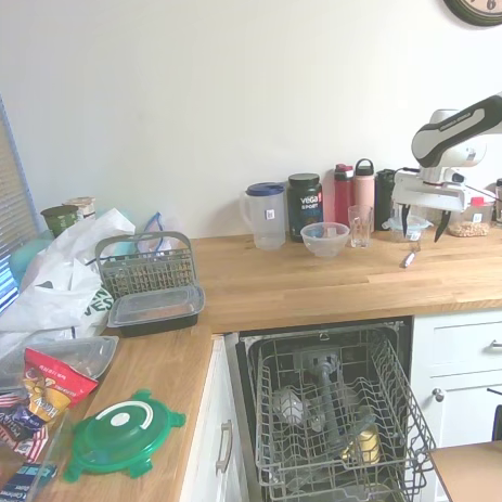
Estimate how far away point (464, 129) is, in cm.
88.2
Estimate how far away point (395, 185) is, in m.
1.16
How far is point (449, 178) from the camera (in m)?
1.11
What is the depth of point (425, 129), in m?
0.98
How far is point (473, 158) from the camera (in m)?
1.00
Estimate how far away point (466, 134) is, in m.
0.88
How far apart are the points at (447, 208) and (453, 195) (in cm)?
3.8
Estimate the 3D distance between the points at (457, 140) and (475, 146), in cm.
11.2
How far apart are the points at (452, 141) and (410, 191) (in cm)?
25.6
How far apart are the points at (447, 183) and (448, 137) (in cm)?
22.3
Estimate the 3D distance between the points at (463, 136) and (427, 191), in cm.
27.3
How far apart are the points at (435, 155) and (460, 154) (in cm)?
6.8
